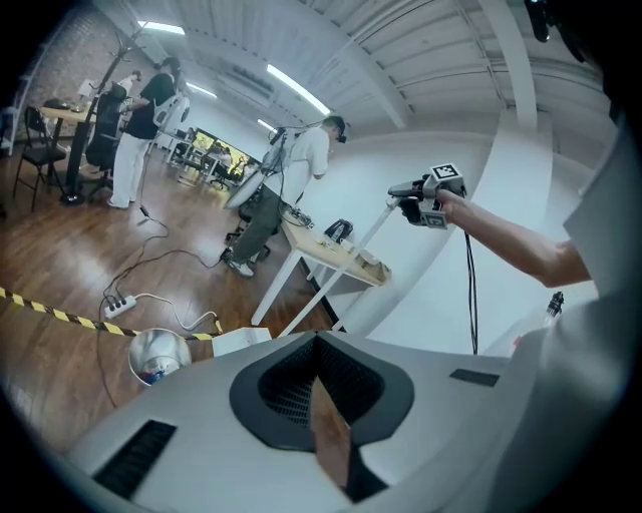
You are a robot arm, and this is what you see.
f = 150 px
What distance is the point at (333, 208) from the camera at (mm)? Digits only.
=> 2542
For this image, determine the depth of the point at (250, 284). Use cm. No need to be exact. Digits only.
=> 142
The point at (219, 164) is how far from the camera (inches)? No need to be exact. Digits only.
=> 136
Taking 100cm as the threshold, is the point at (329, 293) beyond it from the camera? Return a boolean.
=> True
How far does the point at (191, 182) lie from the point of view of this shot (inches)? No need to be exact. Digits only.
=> 105
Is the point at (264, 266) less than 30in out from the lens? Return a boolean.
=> False
